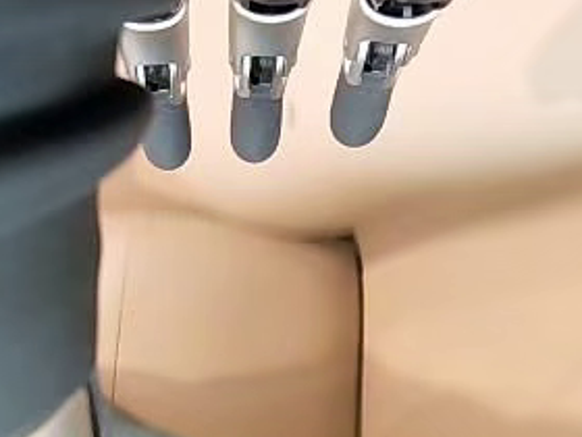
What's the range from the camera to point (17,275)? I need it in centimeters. Point (17,275) sits about 5.9 centimeters away.
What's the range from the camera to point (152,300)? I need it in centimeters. Point (152,300) sits about 53.8 centimeters away.
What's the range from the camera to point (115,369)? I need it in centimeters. Point (115,369) sits about 50.1 centimeters away.
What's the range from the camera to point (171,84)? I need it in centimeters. Point (171,84) sits about 14.8 centimeters away.
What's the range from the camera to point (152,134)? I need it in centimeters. Point (152,134) sits about 15.3 centimeters away.
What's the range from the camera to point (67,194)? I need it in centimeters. Point (67,194) sits about 5.8 centimeters away.
